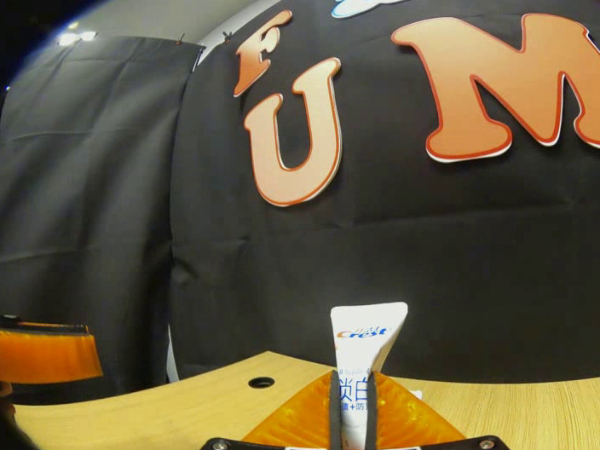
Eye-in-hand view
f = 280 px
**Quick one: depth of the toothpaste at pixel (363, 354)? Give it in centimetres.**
13.0 centimetres

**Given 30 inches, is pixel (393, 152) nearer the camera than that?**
yes

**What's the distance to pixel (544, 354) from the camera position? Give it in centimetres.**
22.1 centimetres

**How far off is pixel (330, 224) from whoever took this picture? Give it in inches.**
19.5 inches

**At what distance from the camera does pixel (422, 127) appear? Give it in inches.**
14.0 inches

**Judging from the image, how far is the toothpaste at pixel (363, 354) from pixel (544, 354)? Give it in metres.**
0.337 metres

